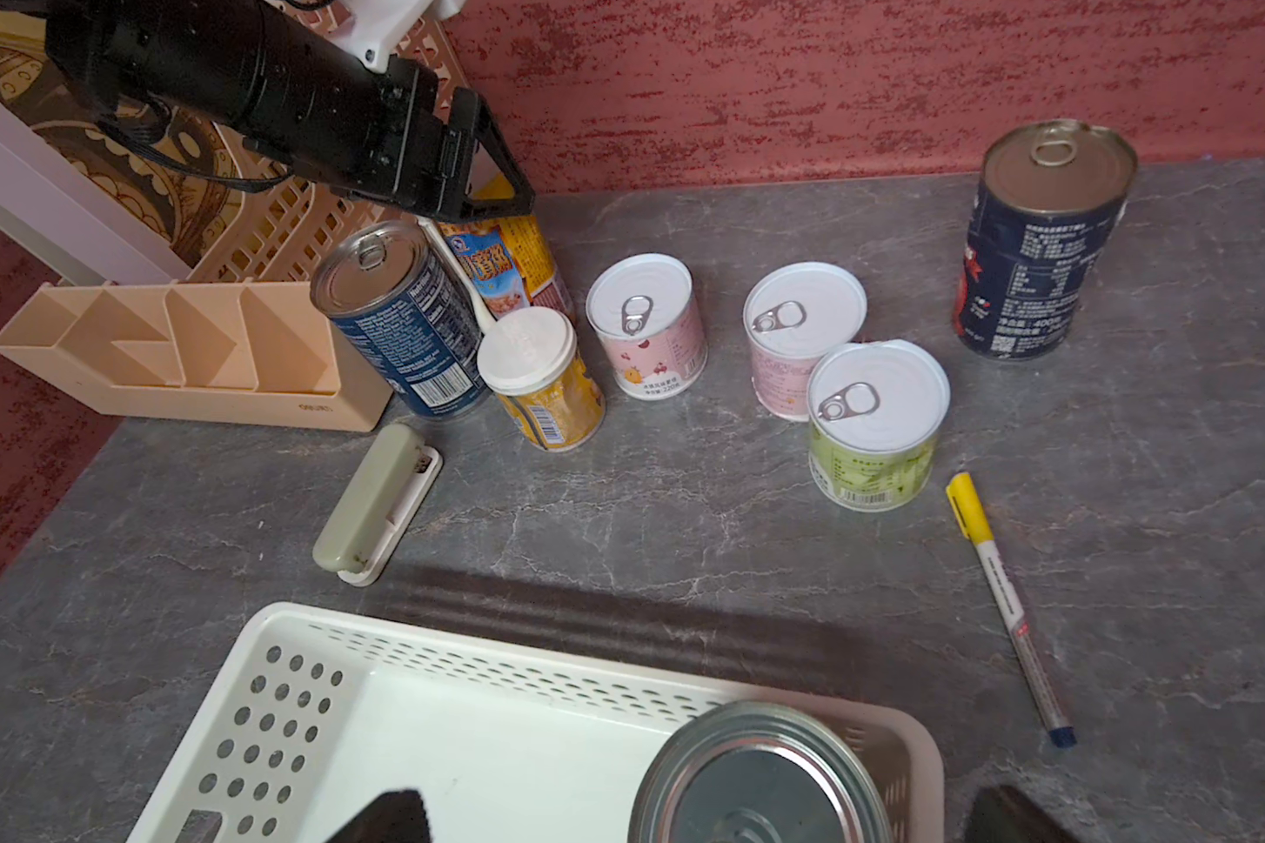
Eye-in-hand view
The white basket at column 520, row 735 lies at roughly 33 centimetres from the camera.
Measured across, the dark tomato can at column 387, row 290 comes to 8 centimetres.
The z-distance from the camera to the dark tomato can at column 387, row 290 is 38 centimetres.
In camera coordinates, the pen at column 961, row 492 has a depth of 34 centimetres.
